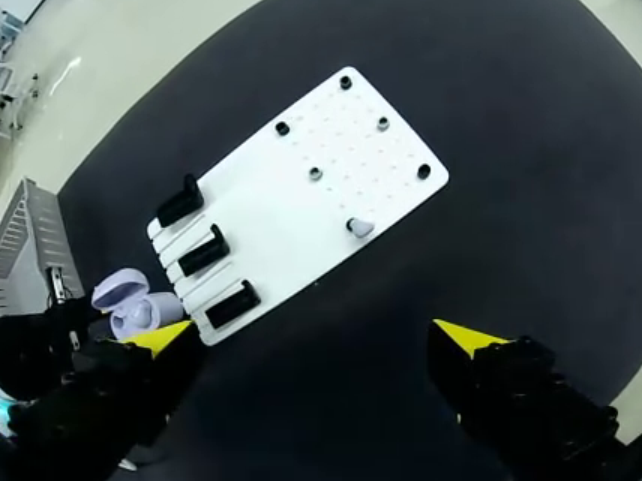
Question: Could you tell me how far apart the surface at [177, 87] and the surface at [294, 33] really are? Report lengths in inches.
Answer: 6.7 in

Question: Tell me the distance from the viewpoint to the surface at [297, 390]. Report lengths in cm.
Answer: I'd estimate 28.7 cm.

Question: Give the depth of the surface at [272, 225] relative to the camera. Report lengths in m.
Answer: Looks like 0.304 m.

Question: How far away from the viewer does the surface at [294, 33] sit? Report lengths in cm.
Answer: About 32.4 cm from the camera.

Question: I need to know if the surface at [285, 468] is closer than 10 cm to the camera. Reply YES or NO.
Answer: NO

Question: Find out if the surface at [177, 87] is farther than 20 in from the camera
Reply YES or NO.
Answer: NO

